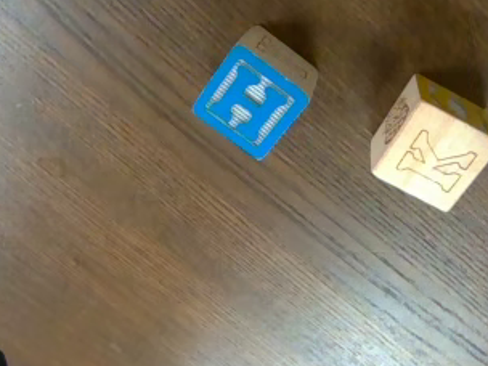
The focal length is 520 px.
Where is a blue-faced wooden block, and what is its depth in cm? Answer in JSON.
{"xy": [256, 95], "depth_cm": 16.8}
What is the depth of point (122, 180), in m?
0.233
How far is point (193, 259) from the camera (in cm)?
24.7
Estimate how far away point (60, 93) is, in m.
0.219
